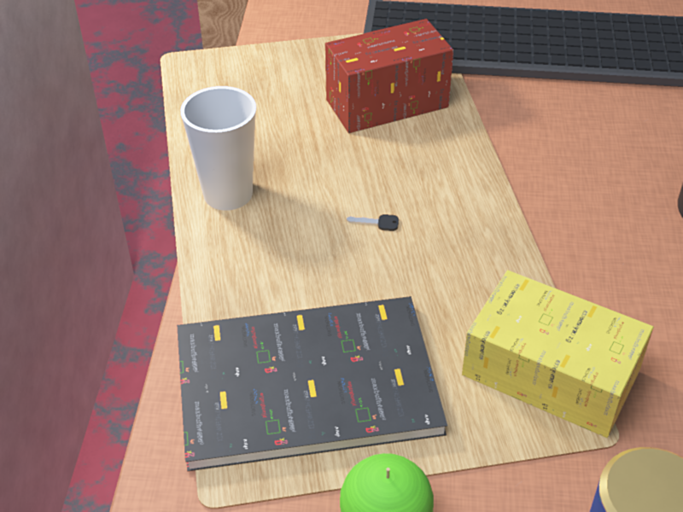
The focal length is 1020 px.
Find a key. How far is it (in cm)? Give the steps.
Pixel: (381, 223)
Edges: (348, 222), (398, 222)
Size in the image = 398 - 348 = 50 px
Actual size ≈ 4.8 cm
Depth = focal length * actual size / size in the image = 1020 * 4.8 / 50 = 97.9 cm
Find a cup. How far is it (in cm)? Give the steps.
Pixel: (222, 148)
Edges: (218, 86), (218, 209)
Size in the image = 209 - 86 = 123 px
Actual size ≈ 12.0 cm
Depth = focal length * actual size / size in the image = 1020 * 12.0 / 123 = 99.5 cm
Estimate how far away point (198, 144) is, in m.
0.949
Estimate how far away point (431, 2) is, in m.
1.254
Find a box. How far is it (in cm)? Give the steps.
Pixel: (556, 352)
Edges: (477, 316), (633, 383)
Size in the image = sqrt((633 - 477)^2 + (383 - 316)^2) = 170 px
Actual size ≈ 13.3 cm
Depth = focal length * actual size / size in the image = 1020 * 13.3 / 170 = 79.8 cm
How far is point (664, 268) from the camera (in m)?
0.956
